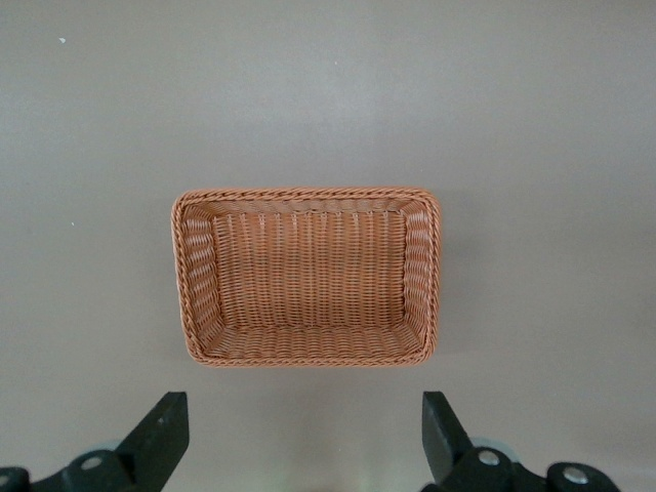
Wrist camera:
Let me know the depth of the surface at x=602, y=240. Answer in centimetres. 56.5 centimetres
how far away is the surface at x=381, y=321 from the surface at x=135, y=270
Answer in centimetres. 37.1 centimetres
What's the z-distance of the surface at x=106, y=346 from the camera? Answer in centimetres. 60.7 centimetres
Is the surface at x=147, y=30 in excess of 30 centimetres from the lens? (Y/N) Y
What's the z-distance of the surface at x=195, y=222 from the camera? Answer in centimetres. 53.2 centimetres
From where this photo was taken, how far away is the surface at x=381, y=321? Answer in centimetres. 59.6 centimetres
